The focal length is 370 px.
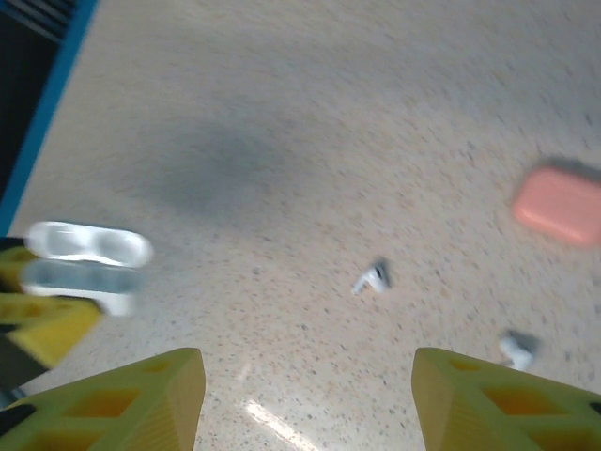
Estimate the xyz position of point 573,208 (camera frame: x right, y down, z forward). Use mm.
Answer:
(178, -14, 238)

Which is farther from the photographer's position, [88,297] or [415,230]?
[415,230]

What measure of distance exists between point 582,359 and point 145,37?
599mm

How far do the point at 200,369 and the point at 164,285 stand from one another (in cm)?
34.3

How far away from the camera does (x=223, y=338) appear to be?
0.363m

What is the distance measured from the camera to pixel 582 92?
0.872 ft

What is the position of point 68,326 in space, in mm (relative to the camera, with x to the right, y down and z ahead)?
(-126, 52, 196)

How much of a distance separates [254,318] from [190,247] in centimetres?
11.3

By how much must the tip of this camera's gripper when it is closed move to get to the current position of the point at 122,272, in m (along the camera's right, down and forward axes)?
(-0.105, -0.009, 0.118)

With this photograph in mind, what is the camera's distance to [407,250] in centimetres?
30.1

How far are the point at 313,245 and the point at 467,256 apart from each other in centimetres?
13.0

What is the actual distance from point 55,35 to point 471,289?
733 mm

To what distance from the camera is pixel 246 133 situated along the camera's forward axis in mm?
396

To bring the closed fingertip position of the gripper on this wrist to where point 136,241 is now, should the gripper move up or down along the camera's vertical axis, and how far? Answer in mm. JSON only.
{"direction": "up", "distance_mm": 28}

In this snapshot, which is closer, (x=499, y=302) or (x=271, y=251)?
(x=499, y=302)

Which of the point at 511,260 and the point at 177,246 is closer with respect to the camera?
the point at 511,260

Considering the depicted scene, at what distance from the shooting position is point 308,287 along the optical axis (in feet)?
1.093

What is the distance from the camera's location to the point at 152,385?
7.0cm

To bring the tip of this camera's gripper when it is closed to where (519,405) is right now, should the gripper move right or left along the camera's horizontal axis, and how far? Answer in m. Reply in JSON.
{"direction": "right", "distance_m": 0.041}

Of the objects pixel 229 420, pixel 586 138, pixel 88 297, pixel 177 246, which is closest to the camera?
pixel 88 297

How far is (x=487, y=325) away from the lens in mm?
266

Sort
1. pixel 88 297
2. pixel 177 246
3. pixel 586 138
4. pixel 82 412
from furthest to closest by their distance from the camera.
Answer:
pixel 177 246 > pixel 586 138 > pixel 88 297 > pixel 82 412

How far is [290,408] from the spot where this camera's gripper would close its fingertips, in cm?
25.8

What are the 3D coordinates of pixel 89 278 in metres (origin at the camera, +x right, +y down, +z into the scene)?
(-0.119, 0.028, 0.204)

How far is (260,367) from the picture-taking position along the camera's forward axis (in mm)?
339

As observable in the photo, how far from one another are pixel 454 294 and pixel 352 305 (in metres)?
0.082

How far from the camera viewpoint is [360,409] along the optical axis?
0.295 m
